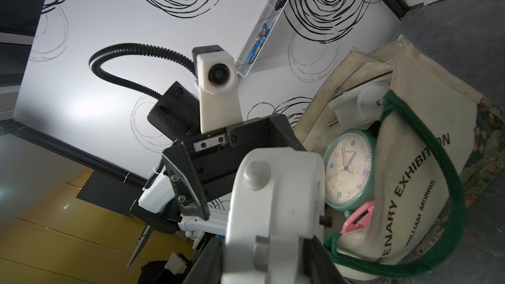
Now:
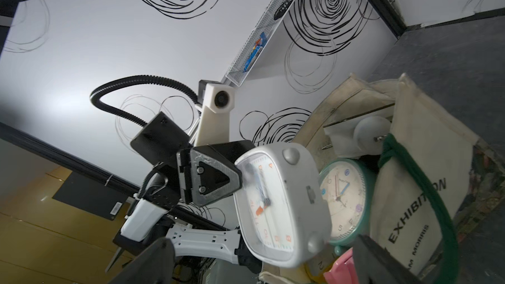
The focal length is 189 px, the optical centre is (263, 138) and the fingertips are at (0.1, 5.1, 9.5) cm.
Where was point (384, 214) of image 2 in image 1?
[388, 166]
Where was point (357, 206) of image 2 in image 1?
[364, 171]
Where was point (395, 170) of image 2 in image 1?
[396, 123]
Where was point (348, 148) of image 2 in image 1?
[353, 118]
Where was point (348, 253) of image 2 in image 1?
[357, 212]
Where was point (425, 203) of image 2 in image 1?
[429, 157]
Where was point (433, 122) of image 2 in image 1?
[434, 80]
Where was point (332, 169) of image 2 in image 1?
[339, 143]
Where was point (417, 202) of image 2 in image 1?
[421, 156]
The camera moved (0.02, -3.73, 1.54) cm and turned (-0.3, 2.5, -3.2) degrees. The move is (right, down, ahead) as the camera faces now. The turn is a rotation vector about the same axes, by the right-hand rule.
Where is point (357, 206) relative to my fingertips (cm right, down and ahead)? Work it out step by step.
In image 1: (364, 171)
Lens distortion: small
With the camera's turn undone = (364, 171) rotated by (0.3, -2.5, 3.2) degrees = (352, 175)
Shift in y = 175 - 206 = -31 px
Pixels from centre = 175 - 138 = 37 px
Depth = (focal length * move down - pixels from centre * move ahead) / shift = (189 * (-3.73) - 37 * 1.54) / (-31) = (-704.97 - 56.98) / (-31) = -761.95 / (-31) = 24.6 cm
Right of the camera ≈ 12.4 cm
Down from the camera ≈ 8.4 cm
Offset = (right, down, depth) - fingertips = (12.4, 8.4, 24.6) - (0.1, 5.1, 9.5) = (12.3, 3.3, 15.1) cm
Between the fingers? no
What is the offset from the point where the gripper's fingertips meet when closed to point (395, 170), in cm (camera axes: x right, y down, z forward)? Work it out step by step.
In image 1: (396, 123)
Lens distortion: small, but non-square pixels can throw off triangulation
Depth ≈ 18.7 cm
Right of the camera ≈ 13.1 cm
Down from the camera ≈ 3.0 cm
Offset = (right, down, depth) - fingertips = (13.1, 3.0, 18.7) - (0.1, 5.1, 9.5) = (13.0, -2.1, 9.2) cm
Between the fingers? no
